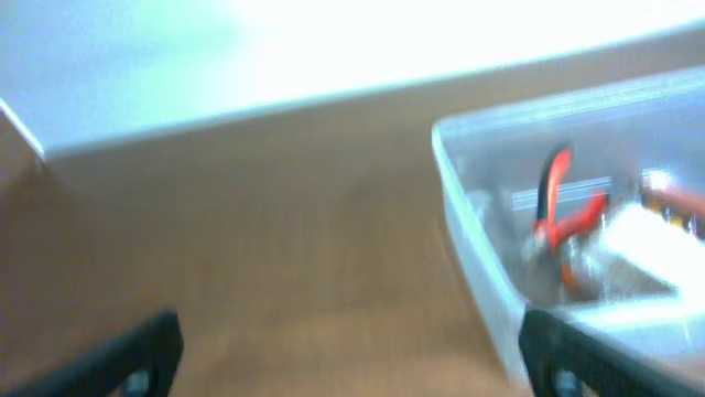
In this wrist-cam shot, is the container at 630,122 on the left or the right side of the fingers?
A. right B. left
A. right
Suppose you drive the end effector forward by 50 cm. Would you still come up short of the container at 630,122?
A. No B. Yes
A. No
